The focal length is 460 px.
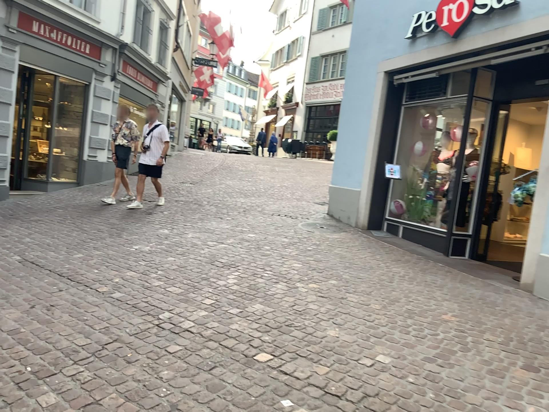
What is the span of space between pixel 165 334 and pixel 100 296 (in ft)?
3.16

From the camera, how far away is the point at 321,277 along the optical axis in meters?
4.48

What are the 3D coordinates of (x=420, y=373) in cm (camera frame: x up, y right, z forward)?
(-96, 86, 262)

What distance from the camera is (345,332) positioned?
3158 mm

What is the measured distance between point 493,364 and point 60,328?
109 inches

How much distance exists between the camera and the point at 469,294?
4223 mm

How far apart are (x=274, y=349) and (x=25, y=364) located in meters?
1.42

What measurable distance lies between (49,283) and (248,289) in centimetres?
172

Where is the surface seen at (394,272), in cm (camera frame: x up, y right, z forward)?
(-70, 131, 481)

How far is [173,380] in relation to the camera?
96.6 inches

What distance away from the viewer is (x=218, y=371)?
256cm

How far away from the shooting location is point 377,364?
270 cm

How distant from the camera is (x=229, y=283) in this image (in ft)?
13.5

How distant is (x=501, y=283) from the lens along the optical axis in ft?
15.5

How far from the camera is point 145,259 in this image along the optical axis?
4.82 m

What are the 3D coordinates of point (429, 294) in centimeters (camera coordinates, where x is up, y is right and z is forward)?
(-79, 143, 414)

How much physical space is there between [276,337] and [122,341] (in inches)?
38.8
